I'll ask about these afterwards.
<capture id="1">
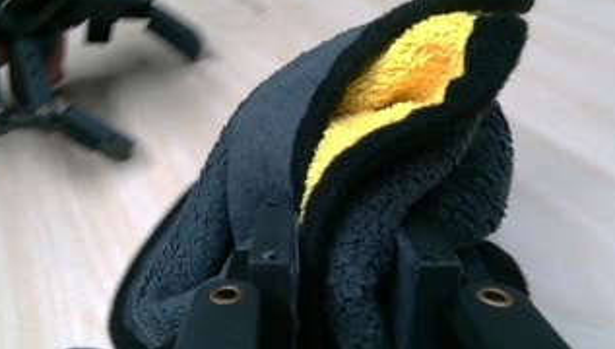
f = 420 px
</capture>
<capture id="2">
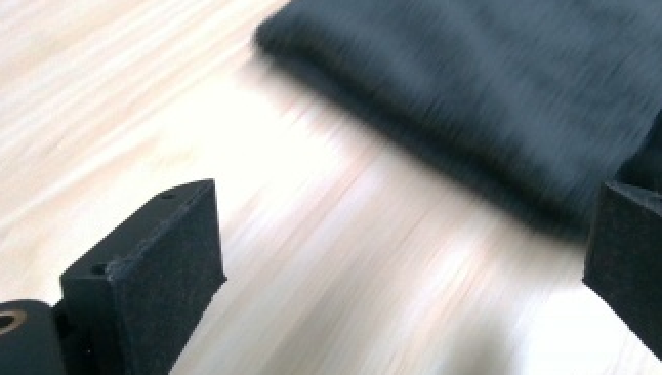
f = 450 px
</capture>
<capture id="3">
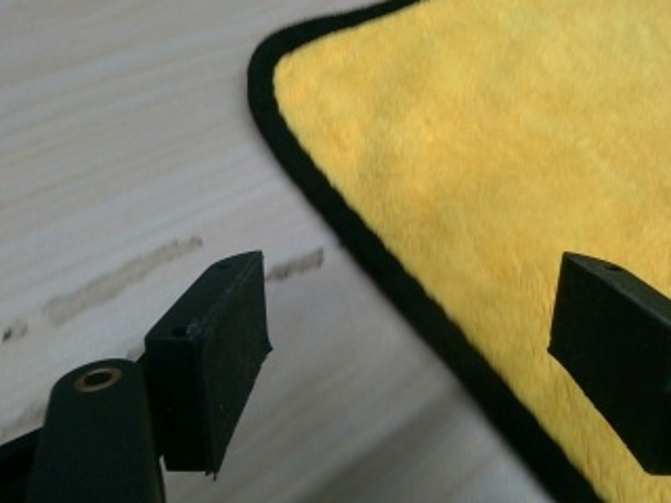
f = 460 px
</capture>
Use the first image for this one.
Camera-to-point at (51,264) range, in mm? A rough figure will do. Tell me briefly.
Depth: 213 millimeters.
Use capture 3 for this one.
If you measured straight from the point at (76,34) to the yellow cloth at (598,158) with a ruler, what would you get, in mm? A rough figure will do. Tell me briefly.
Just about 207 millimeters.
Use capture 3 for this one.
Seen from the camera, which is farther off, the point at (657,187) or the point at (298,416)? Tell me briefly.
the point at (657,187)
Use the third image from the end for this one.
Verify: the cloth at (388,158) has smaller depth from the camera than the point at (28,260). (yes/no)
yes
